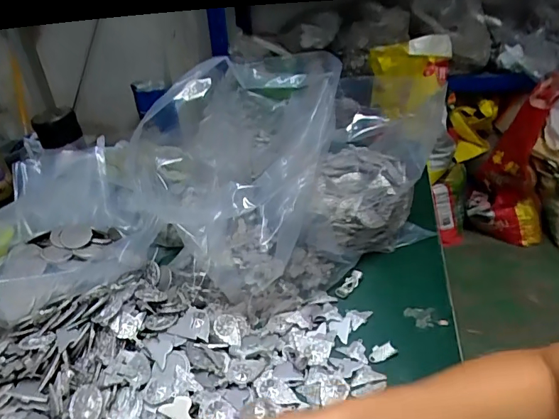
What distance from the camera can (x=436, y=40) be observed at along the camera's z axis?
150.5 cm

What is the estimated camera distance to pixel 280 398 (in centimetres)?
43.2

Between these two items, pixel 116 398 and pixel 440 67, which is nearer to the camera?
pixel 116 398

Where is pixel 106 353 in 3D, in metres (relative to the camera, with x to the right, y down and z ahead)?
(-0.182, 0.151, 0.455)

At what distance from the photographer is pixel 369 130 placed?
66.3 centimetres

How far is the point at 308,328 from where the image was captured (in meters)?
0.51

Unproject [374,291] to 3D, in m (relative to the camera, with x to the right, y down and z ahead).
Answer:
(0.116, 0.101, 0.556)

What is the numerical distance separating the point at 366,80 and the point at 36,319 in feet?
4.42

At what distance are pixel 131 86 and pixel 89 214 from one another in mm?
1669

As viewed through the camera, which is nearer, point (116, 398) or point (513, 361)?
point (513, 361)

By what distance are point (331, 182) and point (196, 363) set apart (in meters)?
0.28

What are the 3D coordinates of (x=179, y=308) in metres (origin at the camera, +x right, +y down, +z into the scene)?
(-0.116, 0.115, 0.508)

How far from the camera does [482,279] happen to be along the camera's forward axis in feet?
5.58

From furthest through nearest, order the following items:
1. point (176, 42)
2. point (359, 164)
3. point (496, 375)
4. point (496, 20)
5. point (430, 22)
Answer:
point (496, 20) > point (430, 22) > point (176, 42) > point (359, 164) > point (496, 375)

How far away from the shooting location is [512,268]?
172.8cm

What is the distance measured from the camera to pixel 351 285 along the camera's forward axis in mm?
573

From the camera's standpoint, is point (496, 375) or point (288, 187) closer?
point (496, 375)

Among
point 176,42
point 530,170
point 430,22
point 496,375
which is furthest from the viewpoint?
point 530,170

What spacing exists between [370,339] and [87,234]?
0.38 m

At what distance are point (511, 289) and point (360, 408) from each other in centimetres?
159.0

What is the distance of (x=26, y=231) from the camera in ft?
2.09

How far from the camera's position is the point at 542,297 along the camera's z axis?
166.4 cm

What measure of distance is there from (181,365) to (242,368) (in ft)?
0.21
